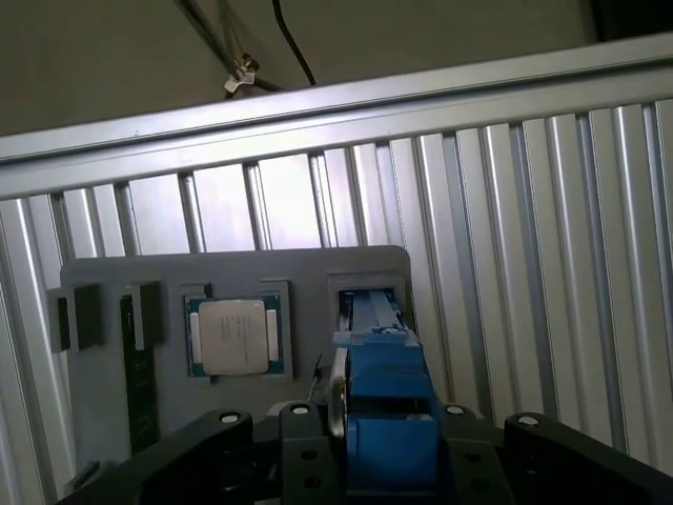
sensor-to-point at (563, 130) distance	25 cm
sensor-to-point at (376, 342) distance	14 cm
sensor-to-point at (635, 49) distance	24 cm
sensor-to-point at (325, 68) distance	100 cm
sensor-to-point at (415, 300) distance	25 cm
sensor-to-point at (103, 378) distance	24 cm
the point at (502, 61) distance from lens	24 cm
